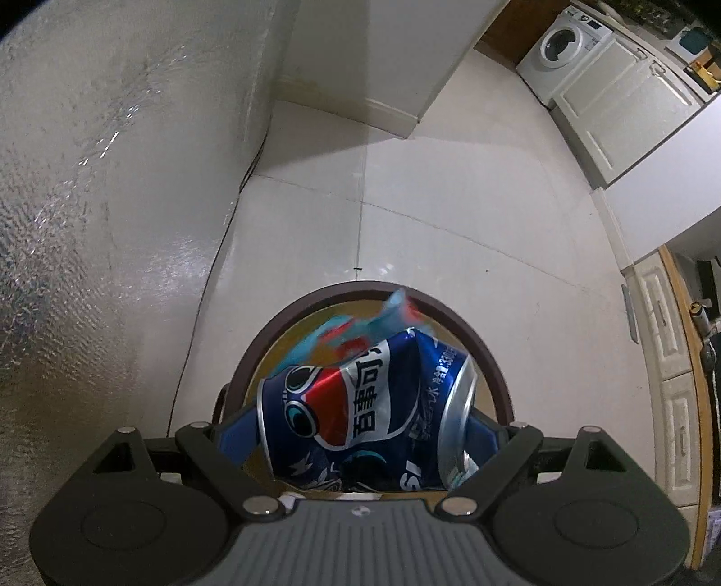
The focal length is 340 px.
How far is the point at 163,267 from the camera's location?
28.2 centimetres

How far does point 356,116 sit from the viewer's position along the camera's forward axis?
0.762 metres

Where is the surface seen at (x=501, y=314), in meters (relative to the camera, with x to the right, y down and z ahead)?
(0.314, -0.032, 0.699)

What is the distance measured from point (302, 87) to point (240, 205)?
1.305 ft

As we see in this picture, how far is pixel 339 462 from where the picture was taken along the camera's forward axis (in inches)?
4.98

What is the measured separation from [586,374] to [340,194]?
2.550ft

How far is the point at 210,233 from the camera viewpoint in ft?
1.419

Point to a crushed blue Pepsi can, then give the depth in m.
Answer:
(364,414), 0.127 m

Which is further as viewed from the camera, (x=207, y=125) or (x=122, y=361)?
(x=207, y=125)

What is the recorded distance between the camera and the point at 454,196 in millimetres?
792

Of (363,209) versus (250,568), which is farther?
(363,209)

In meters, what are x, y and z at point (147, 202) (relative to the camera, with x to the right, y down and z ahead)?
(-0.160, -0.096, 0.205)

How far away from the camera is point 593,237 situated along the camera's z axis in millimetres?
1087

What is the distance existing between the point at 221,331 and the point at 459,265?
0.503 m

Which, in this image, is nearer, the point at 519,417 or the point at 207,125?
the point at 207,125

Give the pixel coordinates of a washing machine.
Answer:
[563, 45]

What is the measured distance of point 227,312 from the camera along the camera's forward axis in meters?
0.490

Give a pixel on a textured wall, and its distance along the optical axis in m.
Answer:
(90, 225), 0.136 m

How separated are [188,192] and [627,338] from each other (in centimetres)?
132.6

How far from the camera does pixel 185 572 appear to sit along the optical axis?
38 mm
